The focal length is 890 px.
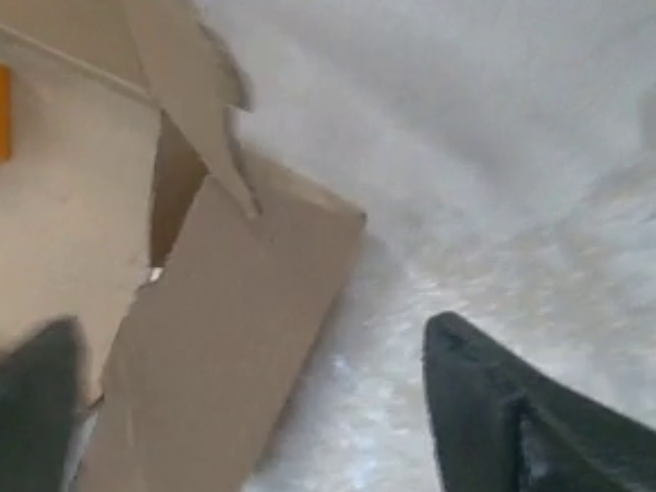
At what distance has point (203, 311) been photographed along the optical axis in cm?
20.3

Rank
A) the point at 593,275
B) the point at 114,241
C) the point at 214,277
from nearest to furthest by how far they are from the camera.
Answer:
the point at 214,277 → the point at 593,275 → the point at 114,241

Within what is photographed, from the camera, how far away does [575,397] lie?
4.11 inches

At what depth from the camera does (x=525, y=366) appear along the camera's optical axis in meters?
0.116

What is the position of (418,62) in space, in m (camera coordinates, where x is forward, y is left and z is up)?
(0.236, -0.023, 0.048)

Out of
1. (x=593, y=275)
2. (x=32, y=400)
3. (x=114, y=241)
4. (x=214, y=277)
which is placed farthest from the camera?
(x=114, y=241)

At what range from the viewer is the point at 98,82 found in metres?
0.257

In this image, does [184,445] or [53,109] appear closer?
[184,445]

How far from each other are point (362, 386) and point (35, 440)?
0.145m

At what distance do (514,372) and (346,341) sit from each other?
0.133 metres

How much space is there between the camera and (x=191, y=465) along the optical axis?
22.0 centimetres

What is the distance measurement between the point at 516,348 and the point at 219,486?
3.32 inches

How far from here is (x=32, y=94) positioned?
0.262 metres

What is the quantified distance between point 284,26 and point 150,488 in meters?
0.127

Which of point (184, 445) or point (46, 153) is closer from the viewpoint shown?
point (184, 445)

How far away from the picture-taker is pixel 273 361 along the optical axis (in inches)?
8.69

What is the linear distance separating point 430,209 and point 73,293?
0.356 feet

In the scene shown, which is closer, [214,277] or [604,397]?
[214,277]

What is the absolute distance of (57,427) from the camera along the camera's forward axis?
119 millimetres

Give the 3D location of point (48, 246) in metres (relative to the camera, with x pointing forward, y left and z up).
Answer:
(0.264, 0.085, 0.000)

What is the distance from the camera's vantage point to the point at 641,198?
0.226 m

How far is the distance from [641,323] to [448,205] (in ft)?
0.183

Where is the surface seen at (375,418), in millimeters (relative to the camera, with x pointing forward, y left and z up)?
(244, -12, -47)
